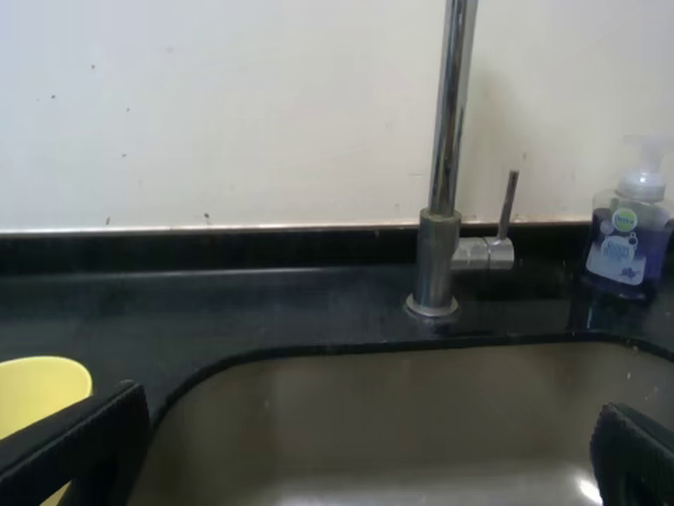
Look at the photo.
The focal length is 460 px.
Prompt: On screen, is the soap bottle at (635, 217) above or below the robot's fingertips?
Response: above

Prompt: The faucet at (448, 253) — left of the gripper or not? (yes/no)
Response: no

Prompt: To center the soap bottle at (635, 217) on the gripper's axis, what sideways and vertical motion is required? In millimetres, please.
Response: right: 254 millimetres / down: 105 millimetres

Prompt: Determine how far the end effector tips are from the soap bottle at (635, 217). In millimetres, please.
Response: 443 millimetres

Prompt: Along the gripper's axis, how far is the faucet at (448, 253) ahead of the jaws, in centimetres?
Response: 29.0 centimetres

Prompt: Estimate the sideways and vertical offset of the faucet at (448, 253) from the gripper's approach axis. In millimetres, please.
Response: right: 64 millimetres / down: 117 millimetres

